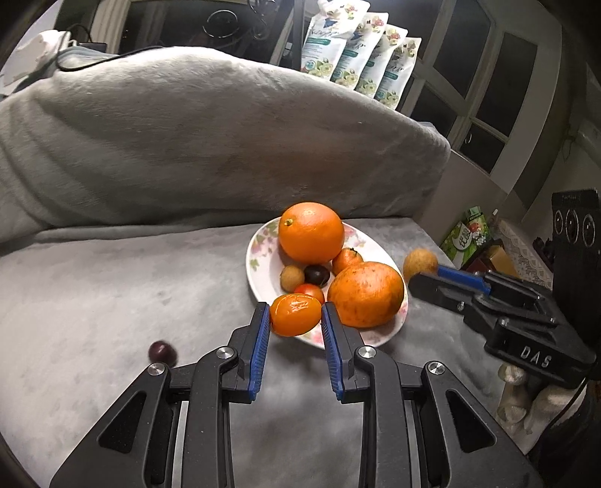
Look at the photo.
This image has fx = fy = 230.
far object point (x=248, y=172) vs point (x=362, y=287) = point (x=248, y=172)
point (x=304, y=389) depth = 163 millimeters
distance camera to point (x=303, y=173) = 271 millimeters
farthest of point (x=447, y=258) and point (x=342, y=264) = point (x=447, y=258)
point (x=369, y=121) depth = 258 millimeters
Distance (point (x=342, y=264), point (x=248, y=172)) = 142 millimeters
